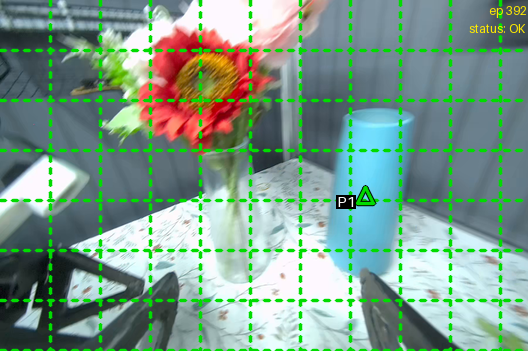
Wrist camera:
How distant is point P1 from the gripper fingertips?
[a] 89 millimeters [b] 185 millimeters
b
